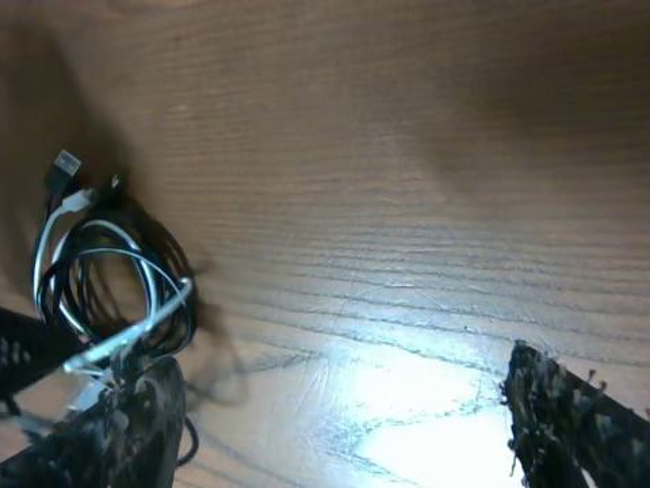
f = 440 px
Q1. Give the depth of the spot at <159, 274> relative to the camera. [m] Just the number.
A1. 0.239

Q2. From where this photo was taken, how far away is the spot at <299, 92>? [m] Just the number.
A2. 0.206

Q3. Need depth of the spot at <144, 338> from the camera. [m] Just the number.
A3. 0.251

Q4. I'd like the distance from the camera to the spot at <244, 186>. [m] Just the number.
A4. 0.223

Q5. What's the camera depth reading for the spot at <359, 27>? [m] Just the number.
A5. 0.193

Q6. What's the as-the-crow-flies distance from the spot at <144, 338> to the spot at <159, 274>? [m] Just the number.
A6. 0.041

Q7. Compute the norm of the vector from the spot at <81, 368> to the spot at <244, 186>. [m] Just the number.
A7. 0.159

